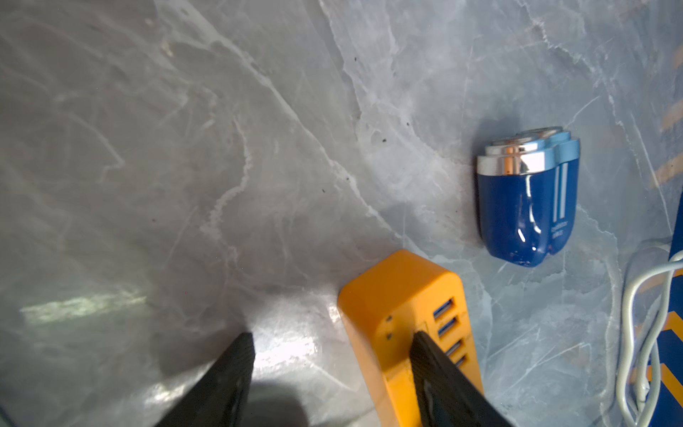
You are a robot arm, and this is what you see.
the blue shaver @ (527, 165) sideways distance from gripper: 9.6 centimetres to the right.
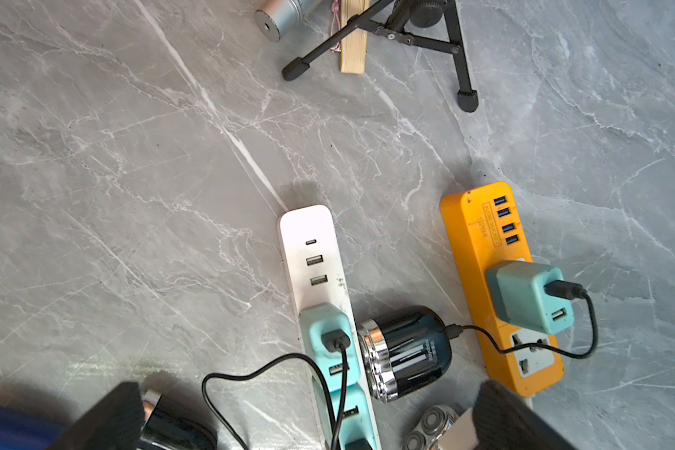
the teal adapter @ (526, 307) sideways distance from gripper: 15.0 centimetres to the right.
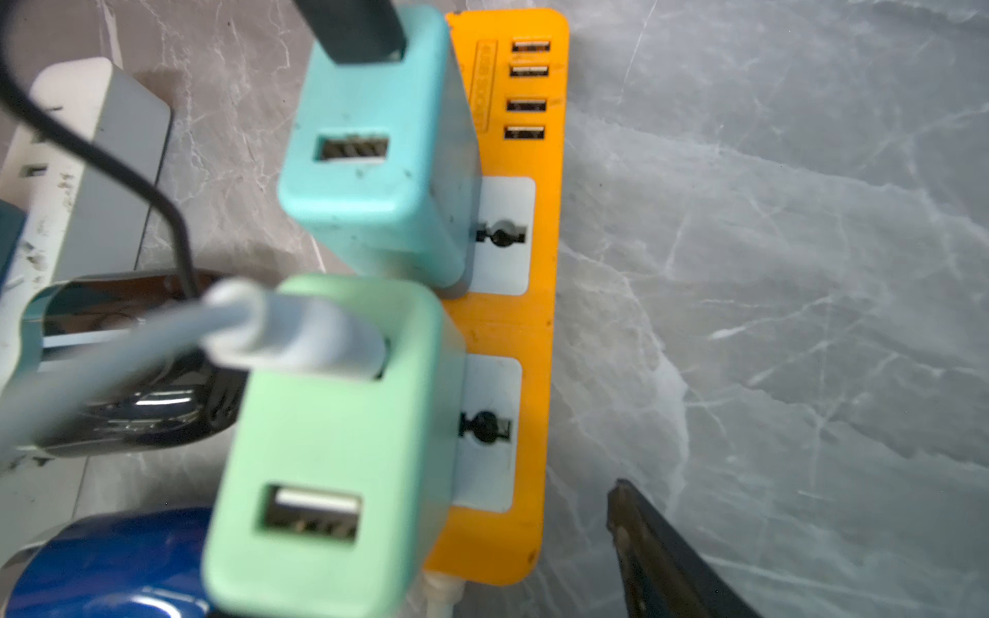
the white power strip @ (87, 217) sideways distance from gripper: 15.4 centimetres to the left.
